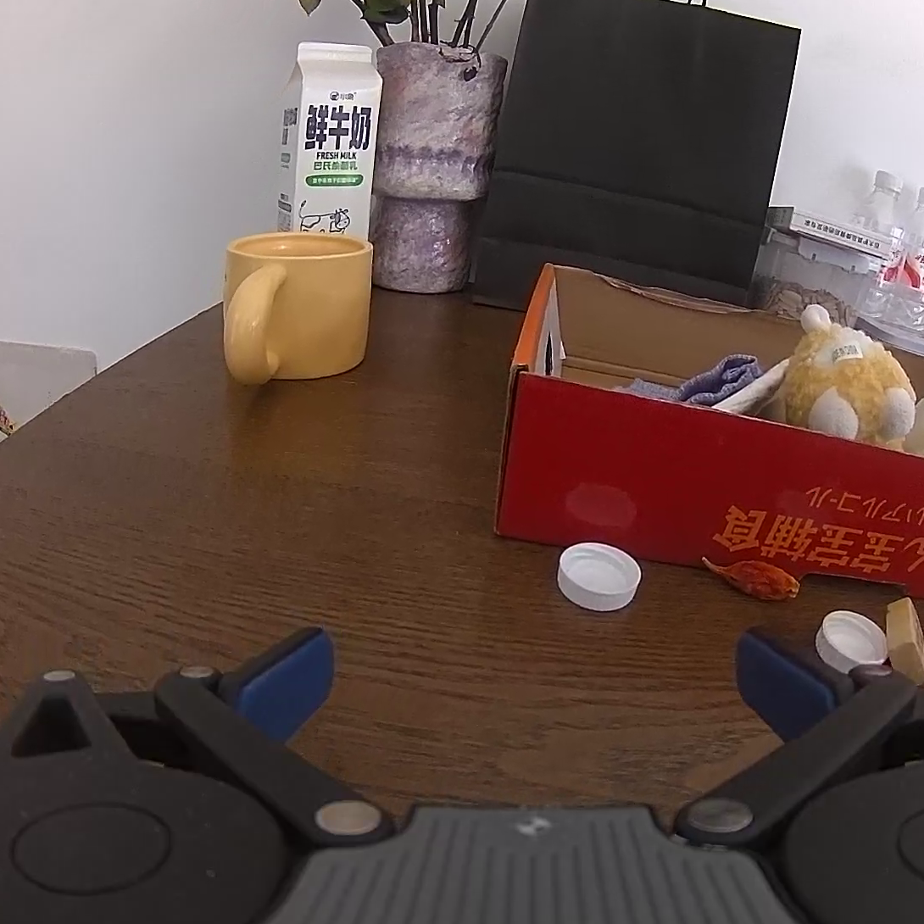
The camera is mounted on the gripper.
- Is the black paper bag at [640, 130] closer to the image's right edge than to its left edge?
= yes
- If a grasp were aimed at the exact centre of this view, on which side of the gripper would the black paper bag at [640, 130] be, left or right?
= right
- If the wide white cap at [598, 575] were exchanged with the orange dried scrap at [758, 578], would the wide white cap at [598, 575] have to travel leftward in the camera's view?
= no
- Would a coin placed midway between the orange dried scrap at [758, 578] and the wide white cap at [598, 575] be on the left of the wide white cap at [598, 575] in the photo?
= no
